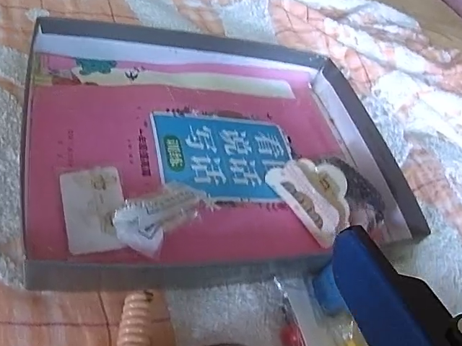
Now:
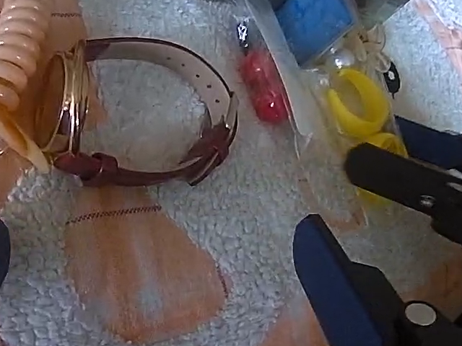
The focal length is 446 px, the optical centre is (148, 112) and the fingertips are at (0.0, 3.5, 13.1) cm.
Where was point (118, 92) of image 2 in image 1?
out of view
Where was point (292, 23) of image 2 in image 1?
[326, 287]
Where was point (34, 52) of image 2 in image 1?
out of view
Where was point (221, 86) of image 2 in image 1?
out of view
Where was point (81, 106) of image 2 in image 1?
out of view
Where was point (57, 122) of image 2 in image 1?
out of view
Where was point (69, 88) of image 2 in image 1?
out of view
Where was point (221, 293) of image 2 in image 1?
out of view
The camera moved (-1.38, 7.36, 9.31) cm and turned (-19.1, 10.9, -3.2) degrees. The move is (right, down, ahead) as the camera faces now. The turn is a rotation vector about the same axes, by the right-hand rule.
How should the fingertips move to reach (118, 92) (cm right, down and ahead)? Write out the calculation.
In image 1: out of view, so can't triangulate
Depth by eye ≈ 16.0 cm
Right of the camera = (x - centre x) × depth / focal length = (118 - 148) × 16.0 / 446 = -1.1 cm
Down from the camera = (y - centre y) × depth / focal length = (92 - 112) × 16.0 / 446 = -0.7 cm
Offset = (right, down, depth) - fingertips = (-1.1, -0.7, 16.0) - (0.0, 3.5, 13.1) = (-1.1, -4.2, 2.9) cm
Would the fingertips close on that exact spot? no
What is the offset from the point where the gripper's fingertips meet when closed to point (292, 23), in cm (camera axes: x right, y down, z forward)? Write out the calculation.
In image 1: (326, 287)
Lens distortion: too large to triangulate
Depth by eye ≈ 21.5 cm
Right of the camera ≈ 7.3 cm
Down from the camera ≈ -4.5 cm
Offset = (right, down, depth) - fingertips = (7.3, -4.5, 21.5) - (0.0, 3.5, 13.1) = (7.3, -8.0, 8.4) cm
Would the fingertips close on that exact spot? no
